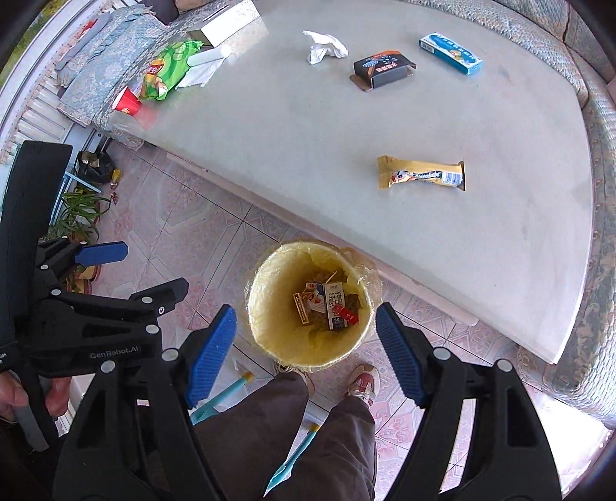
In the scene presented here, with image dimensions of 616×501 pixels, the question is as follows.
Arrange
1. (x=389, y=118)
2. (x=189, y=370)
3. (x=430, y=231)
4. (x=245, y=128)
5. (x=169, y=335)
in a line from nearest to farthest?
(x=189, y=370), (x=430, y=231), (x=389, y=118), (x=245, y=128), (x=169, y=335)

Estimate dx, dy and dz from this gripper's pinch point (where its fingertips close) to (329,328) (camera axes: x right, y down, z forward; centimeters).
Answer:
(5.8, 19.2, 51.0)

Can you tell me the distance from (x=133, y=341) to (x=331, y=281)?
595 millimetres

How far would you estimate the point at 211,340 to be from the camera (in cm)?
8.7

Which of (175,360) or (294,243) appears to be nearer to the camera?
(175,360)

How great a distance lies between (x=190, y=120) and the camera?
1.274 feet

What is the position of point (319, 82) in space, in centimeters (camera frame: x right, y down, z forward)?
(1.9, -27.2, 32.0)

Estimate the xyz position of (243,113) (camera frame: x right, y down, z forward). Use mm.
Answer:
(-111, -228, 347)

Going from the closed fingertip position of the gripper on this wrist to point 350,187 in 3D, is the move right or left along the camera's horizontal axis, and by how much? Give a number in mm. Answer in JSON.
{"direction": "right", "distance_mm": 50}

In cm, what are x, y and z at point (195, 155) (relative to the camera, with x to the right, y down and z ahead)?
(-19.8, -16.1, 35.9)

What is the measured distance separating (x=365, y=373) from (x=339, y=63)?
754 millimetres

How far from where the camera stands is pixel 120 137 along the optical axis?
0.853 m

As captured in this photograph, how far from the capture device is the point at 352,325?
575mm

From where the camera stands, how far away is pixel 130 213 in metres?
1.078

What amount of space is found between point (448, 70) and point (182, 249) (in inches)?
41.39

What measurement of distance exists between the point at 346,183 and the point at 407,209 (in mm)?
79

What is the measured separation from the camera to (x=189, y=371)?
0.069 meters

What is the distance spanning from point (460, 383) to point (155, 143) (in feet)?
1.966

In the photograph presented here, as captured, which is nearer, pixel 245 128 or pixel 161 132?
pixel 245 128

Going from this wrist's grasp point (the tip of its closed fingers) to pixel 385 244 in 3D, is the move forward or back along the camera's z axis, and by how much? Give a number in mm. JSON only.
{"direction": "forward", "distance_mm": 125}

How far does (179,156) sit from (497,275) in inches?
21.03

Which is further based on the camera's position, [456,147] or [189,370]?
[456,147]

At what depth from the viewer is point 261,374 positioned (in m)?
0.724

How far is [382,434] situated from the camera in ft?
1.898

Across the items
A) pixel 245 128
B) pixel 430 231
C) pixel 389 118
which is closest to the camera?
pixel 430 231

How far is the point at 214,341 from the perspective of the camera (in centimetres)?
8.9

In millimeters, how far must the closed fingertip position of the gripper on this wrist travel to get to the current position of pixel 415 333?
60
